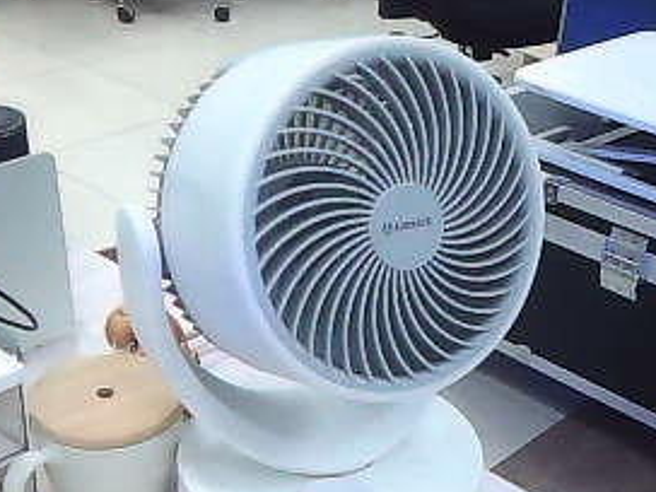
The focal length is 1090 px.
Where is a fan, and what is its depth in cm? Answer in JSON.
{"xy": [350, 235], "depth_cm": 57.5}
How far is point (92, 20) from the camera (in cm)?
430.4
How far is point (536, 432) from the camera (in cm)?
209.1
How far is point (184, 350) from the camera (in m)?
0.66
